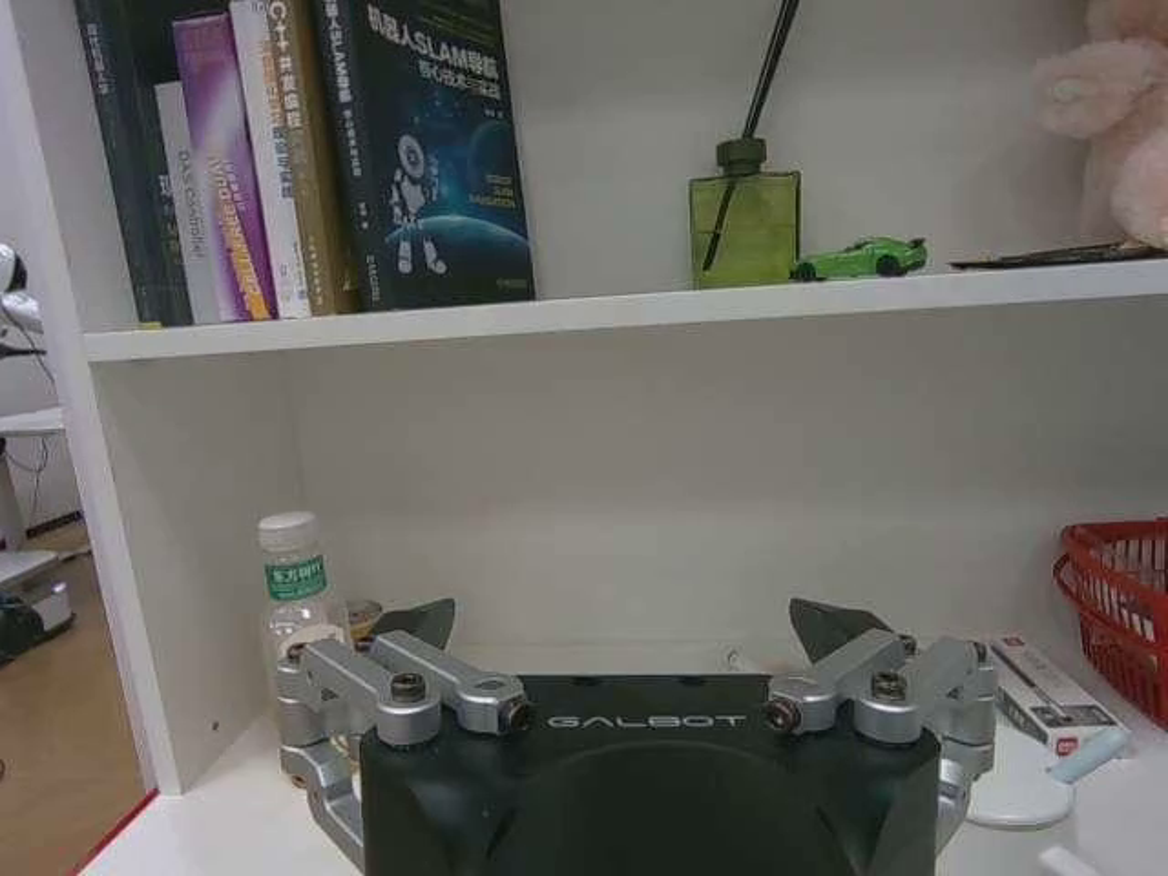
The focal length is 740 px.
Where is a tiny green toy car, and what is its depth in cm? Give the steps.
Position in the image: (856, 260)
Edge pixels: (799, 263), (928, 253)
Span in the image = sqrt((928 - 799)^2 + (263 - 253)^2) = 129 px
True span: about 7.4 cm
Depth = focal length * true span / span in the image = 740 * 7.4 / 129 = 42.4 cm
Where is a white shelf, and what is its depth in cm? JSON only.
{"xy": [623, 311], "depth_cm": 41.3}
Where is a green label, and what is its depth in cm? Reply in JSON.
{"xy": [291, 592], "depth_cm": 52.2}
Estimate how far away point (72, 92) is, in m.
0.472
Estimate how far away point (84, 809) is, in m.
1.676
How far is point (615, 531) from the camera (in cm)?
72.1
